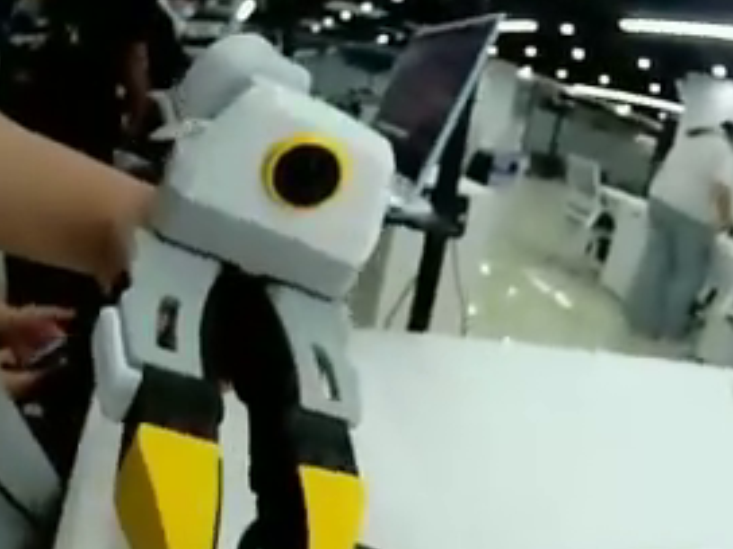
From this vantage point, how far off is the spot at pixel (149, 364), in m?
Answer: 0.143 metres
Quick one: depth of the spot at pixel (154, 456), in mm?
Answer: 120 millimetres
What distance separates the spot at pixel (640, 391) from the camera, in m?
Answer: 0.694 metres
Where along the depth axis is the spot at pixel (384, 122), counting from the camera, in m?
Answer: 0.838 metres
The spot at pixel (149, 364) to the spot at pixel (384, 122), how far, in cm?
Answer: 74.4 centimetres
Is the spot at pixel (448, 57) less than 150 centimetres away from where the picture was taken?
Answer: Yes
